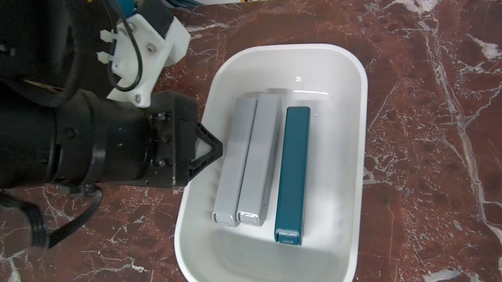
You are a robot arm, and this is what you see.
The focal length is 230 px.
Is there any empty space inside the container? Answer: Yes, there is empty space inside the container.
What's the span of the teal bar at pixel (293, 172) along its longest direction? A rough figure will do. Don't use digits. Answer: fourteen centimetres
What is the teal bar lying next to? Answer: The teal bar is lying next to two grey bars.
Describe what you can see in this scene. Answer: A white container with rounded corners sits on a reddish-brown marbled surface. Inside it are two grey bars and one teal bar. A black gripper reaches in from the left, with a white part and some cables near it.
